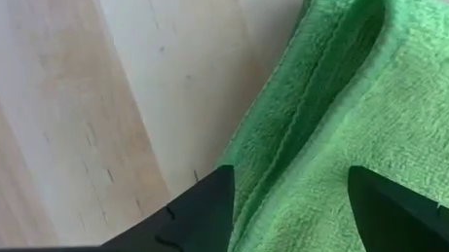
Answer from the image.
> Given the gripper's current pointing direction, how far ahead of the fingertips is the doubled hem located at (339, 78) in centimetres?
Close to 0.6 centimeters.
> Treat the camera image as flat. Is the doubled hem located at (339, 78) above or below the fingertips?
In the camera image, the doubled hem located at (339, 78) is above the fingertips.
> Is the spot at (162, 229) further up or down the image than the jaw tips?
In the image, the spot at (162, 229) appears further down.
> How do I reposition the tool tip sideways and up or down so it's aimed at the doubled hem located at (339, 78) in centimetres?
Move 1.2 centimeters right and 3.4 centimeters up to align with the doubled hem located at (339, 78).
